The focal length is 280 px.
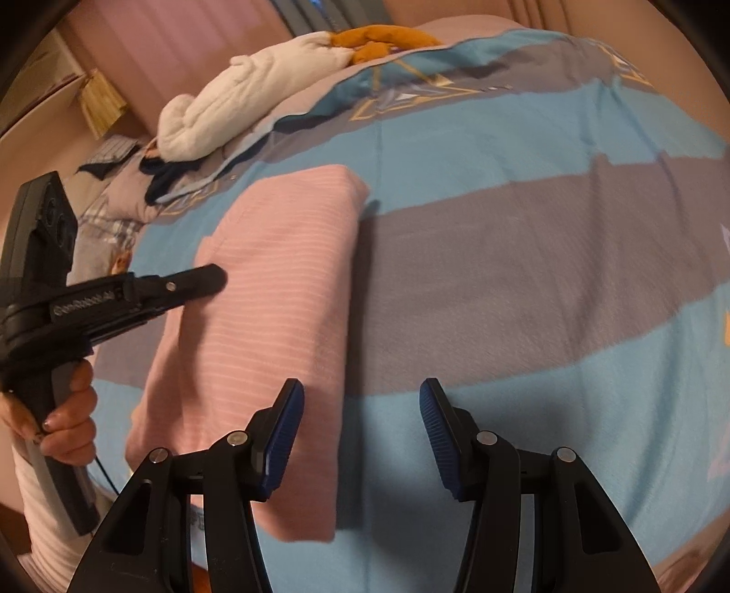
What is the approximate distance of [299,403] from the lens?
0.366 feet

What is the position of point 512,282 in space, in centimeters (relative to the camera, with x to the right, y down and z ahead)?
(9.7, -2.1, 16.7)

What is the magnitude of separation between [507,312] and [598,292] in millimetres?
65

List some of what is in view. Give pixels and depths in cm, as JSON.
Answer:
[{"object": "bedspread", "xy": [502, 273], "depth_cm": 17.3}]

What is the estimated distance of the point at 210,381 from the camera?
0.142 metres

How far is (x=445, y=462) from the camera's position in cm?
7.8

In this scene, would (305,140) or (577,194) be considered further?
(305,140)

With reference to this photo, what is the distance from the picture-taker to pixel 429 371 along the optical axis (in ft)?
0.522

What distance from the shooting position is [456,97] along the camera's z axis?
35.2cm

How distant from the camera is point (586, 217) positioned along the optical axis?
0.158m

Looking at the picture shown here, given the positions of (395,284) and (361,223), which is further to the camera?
(361,223)

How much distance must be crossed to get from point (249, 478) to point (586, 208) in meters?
0.264

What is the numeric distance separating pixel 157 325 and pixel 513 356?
0.426 metres

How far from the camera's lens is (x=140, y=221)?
75.0 centimetres

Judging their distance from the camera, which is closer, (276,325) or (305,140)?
(276,325)

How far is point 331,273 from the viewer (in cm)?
16.2

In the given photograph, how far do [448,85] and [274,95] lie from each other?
390 millimetres

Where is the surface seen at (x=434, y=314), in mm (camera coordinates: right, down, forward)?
(44, 1, 177)
